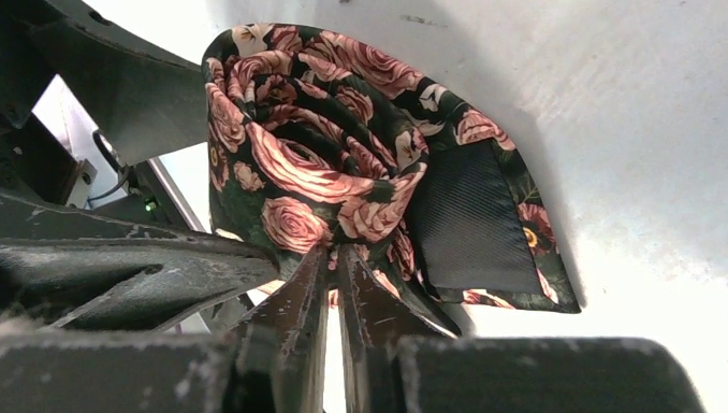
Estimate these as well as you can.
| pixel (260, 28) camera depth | 15.5 centimetres. |
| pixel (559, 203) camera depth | 13.1 centimetres. |
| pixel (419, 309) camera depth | 9.1 centimetres. |
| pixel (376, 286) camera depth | 10.4 centimetres. |
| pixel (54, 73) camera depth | 17.7 centimetres. |
